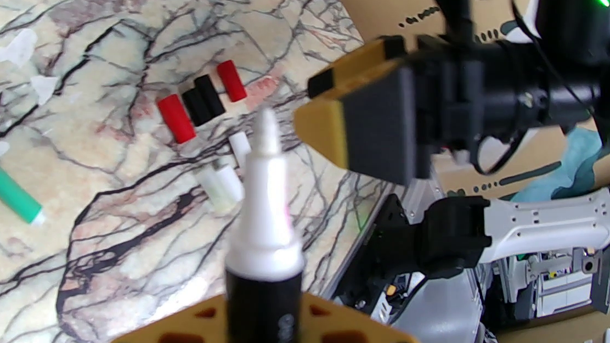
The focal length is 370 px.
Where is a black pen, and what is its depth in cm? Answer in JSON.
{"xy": [265, 262], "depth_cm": 5.3}
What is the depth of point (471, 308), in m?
0.677
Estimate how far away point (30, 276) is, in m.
0.175
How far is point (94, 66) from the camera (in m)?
0.252
